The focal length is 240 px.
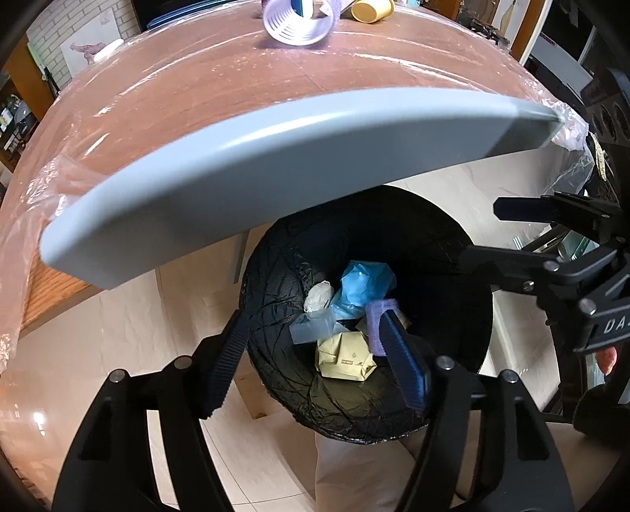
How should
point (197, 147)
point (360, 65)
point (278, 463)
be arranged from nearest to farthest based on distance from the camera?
point (197, 147) < point (360, 65) < point (278, 463)

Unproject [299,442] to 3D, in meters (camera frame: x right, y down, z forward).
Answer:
(-0.049, 0.665, 0.685)

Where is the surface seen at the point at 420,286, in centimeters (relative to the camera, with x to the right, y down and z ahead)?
(14.3, 3.8, 29.7)

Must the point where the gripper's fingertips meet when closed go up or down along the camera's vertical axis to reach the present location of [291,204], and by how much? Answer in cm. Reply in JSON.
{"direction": "up", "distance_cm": 5.1}

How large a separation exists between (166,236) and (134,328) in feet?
3.314

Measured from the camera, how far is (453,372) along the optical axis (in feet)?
0.217

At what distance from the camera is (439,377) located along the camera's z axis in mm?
68

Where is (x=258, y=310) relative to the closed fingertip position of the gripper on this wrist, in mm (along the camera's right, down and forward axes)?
(-46, 10, 70)

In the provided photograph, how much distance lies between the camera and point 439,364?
0.236 feet

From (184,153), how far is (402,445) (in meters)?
0.464

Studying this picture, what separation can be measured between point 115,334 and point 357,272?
40.67 inches

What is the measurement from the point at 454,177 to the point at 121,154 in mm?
1244

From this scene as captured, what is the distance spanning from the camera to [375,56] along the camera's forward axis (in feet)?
0.326

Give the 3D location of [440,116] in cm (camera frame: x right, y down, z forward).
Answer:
(3.9, -4.3, 5.7)

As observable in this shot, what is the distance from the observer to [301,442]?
68.5 cm

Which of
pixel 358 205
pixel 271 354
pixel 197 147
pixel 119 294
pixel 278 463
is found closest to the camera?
pixel 197 147

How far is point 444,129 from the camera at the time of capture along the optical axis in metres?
0.063

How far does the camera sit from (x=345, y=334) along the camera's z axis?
0.999 feet

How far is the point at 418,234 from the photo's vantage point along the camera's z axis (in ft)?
0.843

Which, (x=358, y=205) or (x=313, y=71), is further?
(x=358, y=205)

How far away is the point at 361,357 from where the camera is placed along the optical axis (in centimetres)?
29.1

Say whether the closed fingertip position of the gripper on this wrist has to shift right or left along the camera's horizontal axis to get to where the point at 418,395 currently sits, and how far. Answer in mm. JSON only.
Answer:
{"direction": "right", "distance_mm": 36}

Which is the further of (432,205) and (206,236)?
(432,205)

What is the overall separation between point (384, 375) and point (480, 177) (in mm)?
1169

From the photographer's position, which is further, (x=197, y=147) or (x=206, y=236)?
(x=206, y=236)

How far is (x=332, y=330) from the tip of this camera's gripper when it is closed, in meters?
0.205

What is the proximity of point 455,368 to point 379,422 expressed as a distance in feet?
0.502
